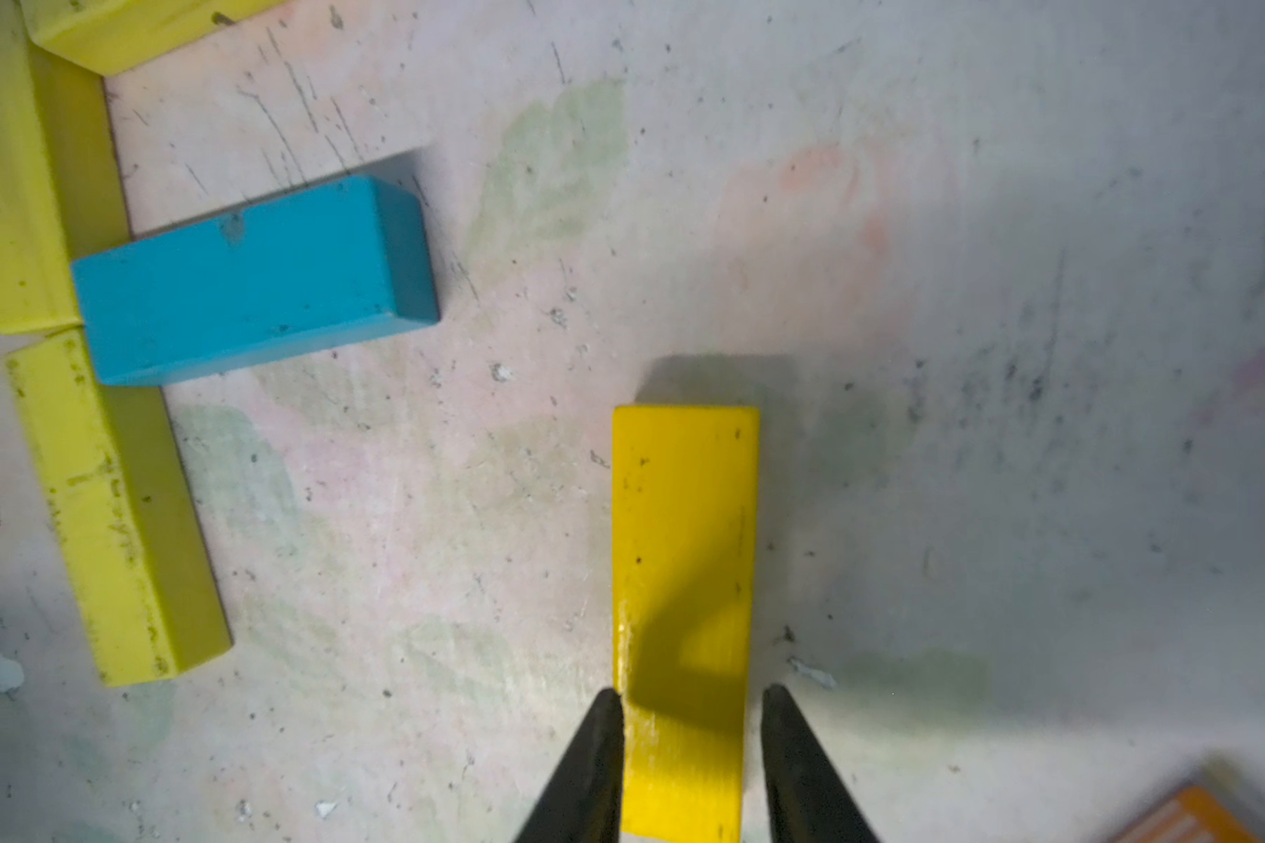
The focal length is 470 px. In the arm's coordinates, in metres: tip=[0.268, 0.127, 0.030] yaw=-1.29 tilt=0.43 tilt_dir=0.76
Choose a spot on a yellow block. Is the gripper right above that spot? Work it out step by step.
Yellow block: pixel (686, 452)
Spot straight below the gripper: (684, 705)
Offset right in the image ~ 0.000 m
Offset up in the image ~ 0.048 m
Image right, in the arm's axes = (cos(yaw), sin(yaw)) = (cos(-1.29), sin(-1.29)) = (0.277, -0.961)
Image up, in the arm's axes = (-sin(yaw), cos(yaw)) = (0.961, 0.277)
Move = offset right * image right + offset up * image up = 0.000 * (0.277, -0.961) + 0.048 * (0.961, 0.277) = (0.046, 0.013) m
Goal = tip + move = (0.268, 0.127) + (0.046, 0.013) = (0.314, 0.140) m
Length of the move = sqrt(0.046**2 + 0.013**2) = 0.048 m
Lined up (within 0.02 m)? 0.048 >= 0.02, so no
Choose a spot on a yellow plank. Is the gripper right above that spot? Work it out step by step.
Yellow plank: pixel (114, 48)
Spot straight below the gripper: (684, 705)
Offset right in the image ~ -0.149 m
Offset up in the image ~ 0.139 m
Image right, in the arm's axes = (cos(yaw), sin(yaw)) = (cos(-1.29), sin(-1.29)) = (0.277, -0.961)
Image up, in the arm's axes = (-sin(yaw), cos(yaw)) = (0.961, 0.277)
Move = offset right * image right + offset up * image up = -0.149 * (0.277, -0.961) + 0.139 * (0.961, 0.277) = (0.092, 0.182) m
Goal = tip + move = (0.268, 0.127) + (0.092, 0.182) = (0.360, 0.309) m
Length of the move = sqrt(0.092**2 + 0.182**2) = 0.204 m
Lined up (within 0.02 m)? 0.204 >= 0.02, so no
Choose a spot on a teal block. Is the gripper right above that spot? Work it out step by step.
Teal block: pixel (283, 279)
Spot straight below the gripper: (684, 705)
Offset right in the image ~ -0.096 m
Offset up in the image ~ 0.083 m
Image right, in the arm's axes = (cos(yaw), sin(yaw)) = (cos(-1.29), sin(-1.29)) = (0.277, -0.961)
Image up, in the arm's axes = (-sin(yaw), cos(yaw)) = (0.961, 0.277)
Move = offset right * image right + offset up * image up = -0.096 * (0.277, -0.961) + 0.083 * (0.961, 0.277) = (0.053, 0.115) m
Goal = tip + move = (0.268, 0.127) + (0.053, 0.115) = (0.321, 0.242) m
Length of the move = sqrt(0.053**2 + 0.115**2) = 0.127 m
Lined up (within 0.02 m)? 0.127 >= 0.02, so no
